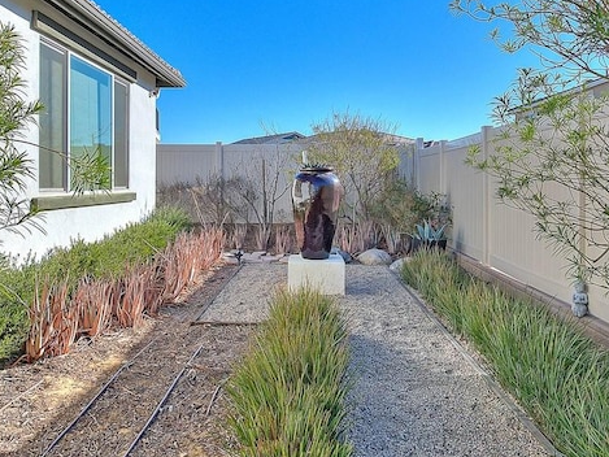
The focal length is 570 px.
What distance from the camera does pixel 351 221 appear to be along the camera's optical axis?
1203cm

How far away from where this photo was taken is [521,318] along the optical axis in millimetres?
4011

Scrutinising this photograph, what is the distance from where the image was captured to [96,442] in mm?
3012

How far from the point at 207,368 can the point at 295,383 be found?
1352 mm

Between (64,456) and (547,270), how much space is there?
184 inches

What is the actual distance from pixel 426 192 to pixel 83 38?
6490mm

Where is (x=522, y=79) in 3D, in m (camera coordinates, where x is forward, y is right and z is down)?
(3.06, 1.20, -0.82)

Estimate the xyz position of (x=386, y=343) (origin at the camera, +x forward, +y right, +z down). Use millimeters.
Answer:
(4805, 696, 973)

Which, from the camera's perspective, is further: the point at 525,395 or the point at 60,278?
the point at 60,278

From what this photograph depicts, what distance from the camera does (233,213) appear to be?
12.6 meters

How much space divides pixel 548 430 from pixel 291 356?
1415mm

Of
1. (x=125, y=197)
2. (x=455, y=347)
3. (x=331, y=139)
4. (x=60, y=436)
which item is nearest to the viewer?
(x=60, y=436)

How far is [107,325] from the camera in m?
5.08

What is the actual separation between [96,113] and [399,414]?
570 centimetres

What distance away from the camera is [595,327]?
473cm

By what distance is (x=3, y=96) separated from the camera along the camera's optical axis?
7.22 feet

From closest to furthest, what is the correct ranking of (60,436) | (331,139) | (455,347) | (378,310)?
(60,436)
(455,347)
(378,310)
(331,139)

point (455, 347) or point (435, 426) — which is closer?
point (435, 426)

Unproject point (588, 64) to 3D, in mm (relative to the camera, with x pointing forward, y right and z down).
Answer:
(2750, 1413, -816)

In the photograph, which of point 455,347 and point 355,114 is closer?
point 455,347

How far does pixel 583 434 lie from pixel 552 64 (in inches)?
72.6

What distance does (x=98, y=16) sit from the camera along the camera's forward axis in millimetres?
6215

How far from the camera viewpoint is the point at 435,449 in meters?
2.86
